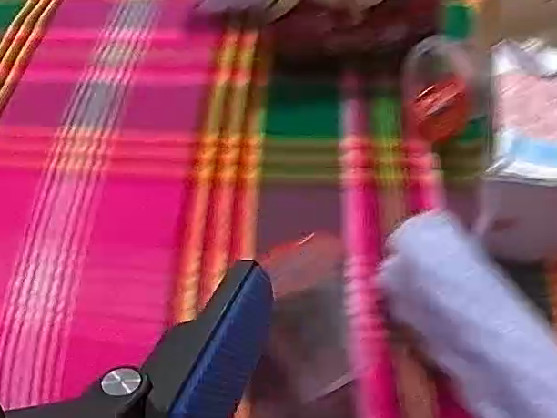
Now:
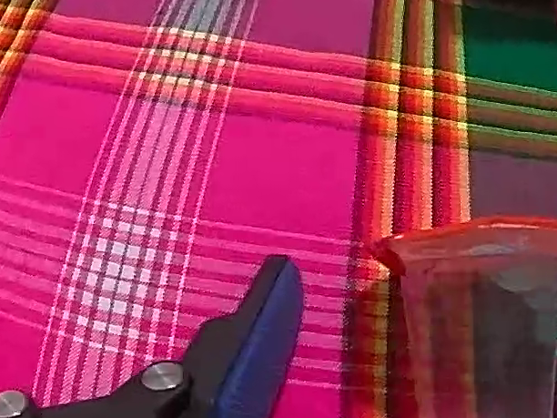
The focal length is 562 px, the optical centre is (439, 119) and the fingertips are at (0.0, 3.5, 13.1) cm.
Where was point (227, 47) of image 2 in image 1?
[106, 137]
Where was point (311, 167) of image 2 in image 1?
[154, 210]
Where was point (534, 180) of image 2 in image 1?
[302, 203]
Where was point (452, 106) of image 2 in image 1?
[251, 158]
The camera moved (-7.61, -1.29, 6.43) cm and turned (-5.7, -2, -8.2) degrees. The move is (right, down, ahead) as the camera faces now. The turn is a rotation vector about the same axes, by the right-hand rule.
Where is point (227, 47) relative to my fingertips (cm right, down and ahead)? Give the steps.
Match in image 1: (106, 137)
Lens distortion: too large to triangulate
Depth ≈ 16.0 cm
Right of the camera ≈ -6.4 cm
Down from the camera ≈ -2.2 cm
From the fingertips = (right, down, depth) − fingertips = (-6.4, -2.2, 16.0) − (0.0, 3.5, 13.1) = (-6.4, -5.7, 2.9) cm
Between the fingers? no
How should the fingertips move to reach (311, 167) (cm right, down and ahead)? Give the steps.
Match in image 1: (154, 210)
Lens distortion: too large to triangulate
Depth ≈ 14.3 cm
Right of the camera = (x − centre x) × depth ÷ focal length = (311 − 439) × 14.3 ÷ 562 = -3.3 cm
Down from the camera = (y − centre y) × depth ÷ focal length = (167 − 119) × 14.3 ÷ 562 = 1.2 cm
From the fingertips = (right, down, depth) − fingertips = (-3.3, 1.2, 14.3) − (0.0, 3.5, 13.1) = (-3.3, -2.3, 1.2) cm
Between the fingers? no
